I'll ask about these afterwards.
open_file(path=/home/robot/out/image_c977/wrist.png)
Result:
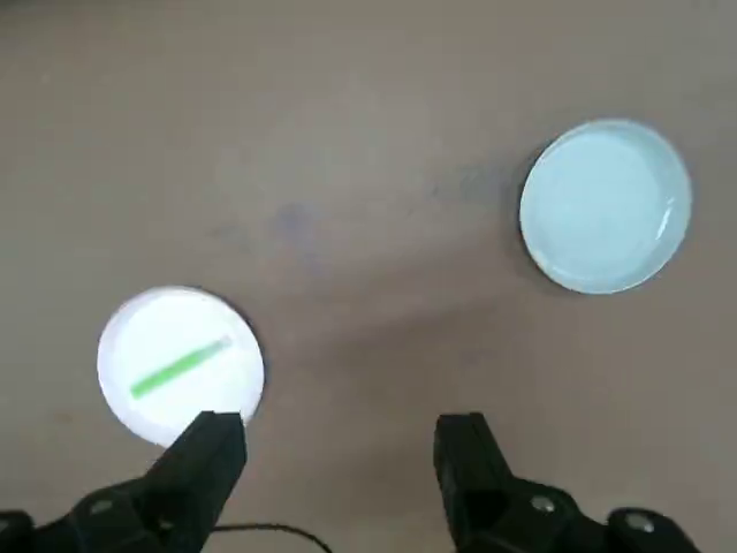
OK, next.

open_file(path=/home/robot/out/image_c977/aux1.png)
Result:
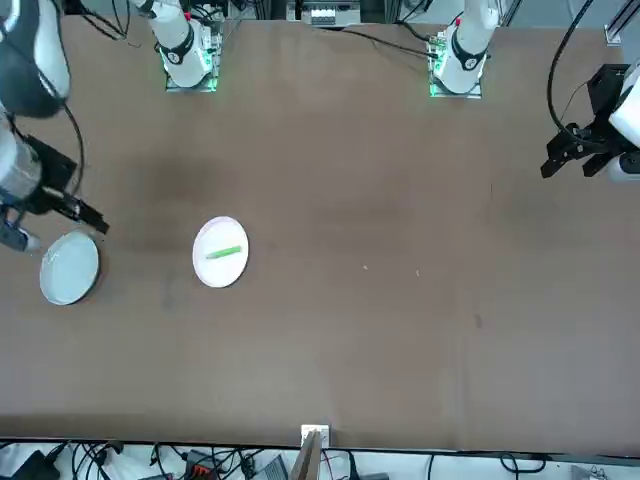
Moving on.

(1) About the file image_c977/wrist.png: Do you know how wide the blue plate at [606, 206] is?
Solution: I'd put it at 7.5 in.
